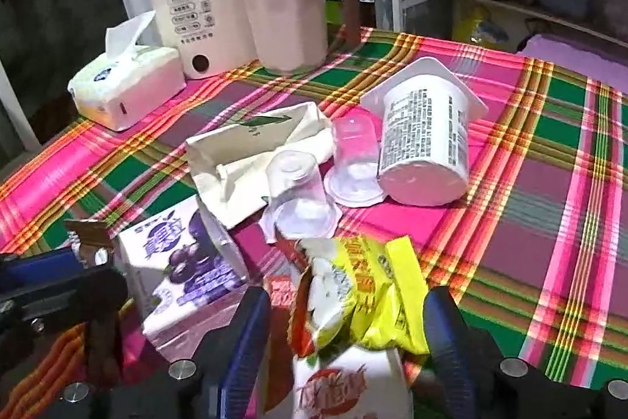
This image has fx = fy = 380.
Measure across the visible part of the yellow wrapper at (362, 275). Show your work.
Physical size: about 3.8 cm
Edges: (362, 236), (363, 346)
Size in pixels = sqrt((363 - 362)^2 + (346 - 236)^2) = 110 px
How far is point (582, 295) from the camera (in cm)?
15.9
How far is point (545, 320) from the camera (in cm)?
15.4
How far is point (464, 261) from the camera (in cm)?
18.5
